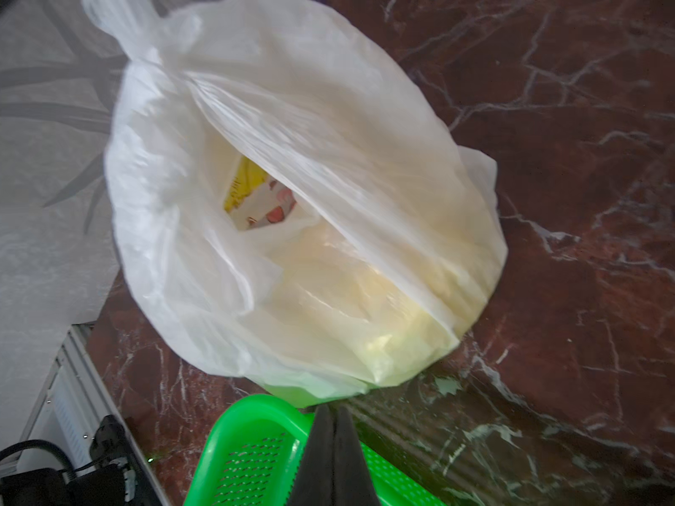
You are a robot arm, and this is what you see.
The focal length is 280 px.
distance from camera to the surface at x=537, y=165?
25.9 centimeters
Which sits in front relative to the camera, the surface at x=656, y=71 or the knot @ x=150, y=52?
the knot @ x=150, y=52
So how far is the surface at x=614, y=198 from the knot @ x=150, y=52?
32.7 centimeters
